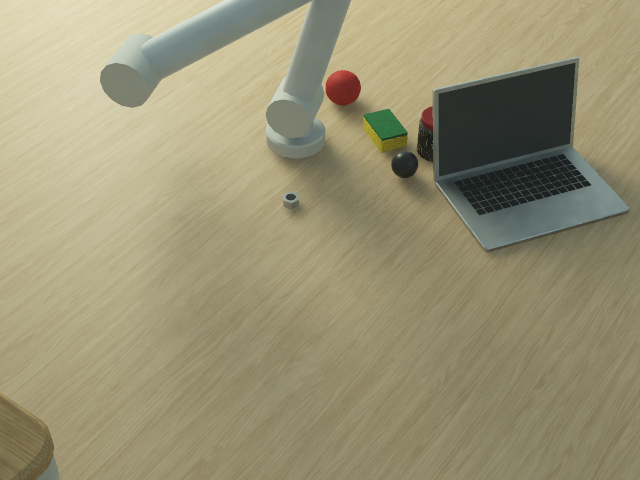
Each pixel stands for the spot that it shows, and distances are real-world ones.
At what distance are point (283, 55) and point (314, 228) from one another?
2.061ft

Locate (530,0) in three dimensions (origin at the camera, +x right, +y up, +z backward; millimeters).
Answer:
(556, 633, -2662)

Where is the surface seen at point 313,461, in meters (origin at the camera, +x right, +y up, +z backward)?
(-0.010, -0.352, -1.601)

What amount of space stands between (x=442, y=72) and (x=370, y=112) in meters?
0.243

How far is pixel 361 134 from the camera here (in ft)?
7.308

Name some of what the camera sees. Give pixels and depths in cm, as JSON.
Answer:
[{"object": "ball", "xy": [404, 164], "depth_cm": 207.9}, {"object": "sponge", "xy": [385, 130], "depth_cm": 217.6}]

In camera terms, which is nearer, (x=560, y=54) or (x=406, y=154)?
(x=406, y=154)

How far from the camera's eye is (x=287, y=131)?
212.5 cm

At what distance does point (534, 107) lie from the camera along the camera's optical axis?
209.7cm

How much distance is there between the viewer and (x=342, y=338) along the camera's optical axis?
1.791 meters

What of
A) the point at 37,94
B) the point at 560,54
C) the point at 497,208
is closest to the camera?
the point at 497,208

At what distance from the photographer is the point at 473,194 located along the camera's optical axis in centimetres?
206.3

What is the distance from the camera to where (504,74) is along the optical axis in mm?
2032

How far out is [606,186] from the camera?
2088 millimetres

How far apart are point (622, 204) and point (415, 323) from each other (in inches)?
21.47

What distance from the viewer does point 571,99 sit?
6.964 feet

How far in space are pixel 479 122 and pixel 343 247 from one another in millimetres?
393

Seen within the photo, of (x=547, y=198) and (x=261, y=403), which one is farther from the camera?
(x=547, y=198)
